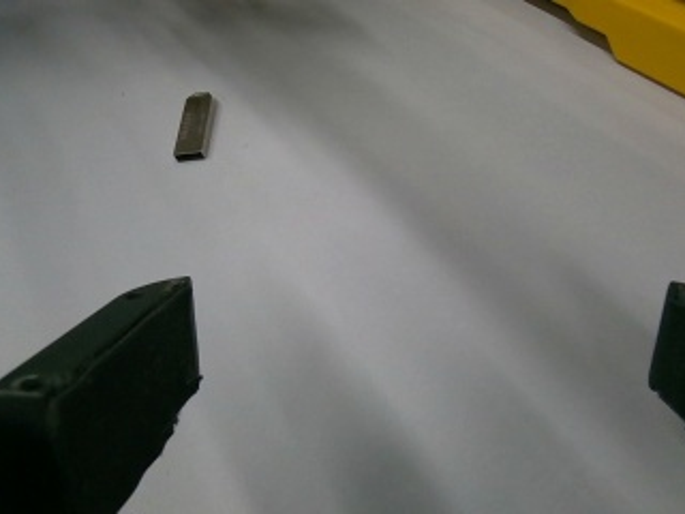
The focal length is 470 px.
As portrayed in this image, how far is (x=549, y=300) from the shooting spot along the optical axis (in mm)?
139

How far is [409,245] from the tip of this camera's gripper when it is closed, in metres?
0.049

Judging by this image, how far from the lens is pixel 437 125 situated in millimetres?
187

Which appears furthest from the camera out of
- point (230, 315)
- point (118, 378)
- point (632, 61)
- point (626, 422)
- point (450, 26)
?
point (450, 26)

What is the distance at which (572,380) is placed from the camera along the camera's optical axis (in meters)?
0.126

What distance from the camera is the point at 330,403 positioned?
13.4 cm

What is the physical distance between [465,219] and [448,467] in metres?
0.081

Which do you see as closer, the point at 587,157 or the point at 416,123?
the point at 587,157

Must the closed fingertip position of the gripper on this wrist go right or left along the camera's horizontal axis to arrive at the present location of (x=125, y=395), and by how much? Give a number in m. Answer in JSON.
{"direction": "left", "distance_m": 0.047}

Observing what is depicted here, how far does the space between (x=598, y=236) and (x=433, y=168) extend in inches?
2.48

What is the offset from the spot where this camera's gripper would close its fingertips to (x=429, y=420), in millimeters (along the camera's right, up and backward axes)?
(7, -39, -16)

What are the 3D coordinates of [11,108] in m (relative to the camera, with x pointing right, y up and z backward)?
(-0.160, 0.073, -0.237)

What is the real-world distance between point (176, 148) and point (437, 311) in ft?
0.418

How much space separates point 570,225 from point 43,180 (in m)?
0.211

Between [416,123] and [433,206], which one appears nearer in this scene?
[433,206]

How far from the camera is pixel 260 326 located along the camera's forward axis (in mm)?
152

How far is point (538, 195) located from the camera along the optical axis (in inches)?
6.34

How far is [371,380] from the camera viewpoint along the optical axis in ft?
0.446

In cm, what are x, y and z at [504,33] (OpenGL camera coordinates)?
(7.6, 10.5, -21.2)

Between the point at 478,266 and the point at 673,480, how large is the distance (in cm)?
7.6

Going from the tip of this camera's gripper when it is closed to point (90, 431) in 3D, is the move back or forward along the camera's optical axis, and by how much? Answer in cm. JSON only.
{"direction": "back", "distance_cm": 5.1}

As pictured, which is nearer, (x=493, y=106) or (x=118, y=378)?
(x=118, y=378)

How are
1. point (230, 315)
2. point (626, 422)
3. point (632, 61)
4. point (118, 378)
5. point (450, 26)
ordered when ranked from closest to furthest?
1. point (118, 378)
2. point (626, 422)
3. point (230, 315)
4. point (632, 61)
5. point (450, 26)

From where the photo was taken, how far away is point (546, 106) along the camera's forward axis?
7.21 inches

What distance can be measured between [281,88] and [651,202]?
159mm

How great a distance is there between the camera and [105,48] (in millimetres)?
255

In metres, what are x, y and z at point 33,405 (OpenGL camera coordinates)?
(-0.035, -0.017, -0.055)
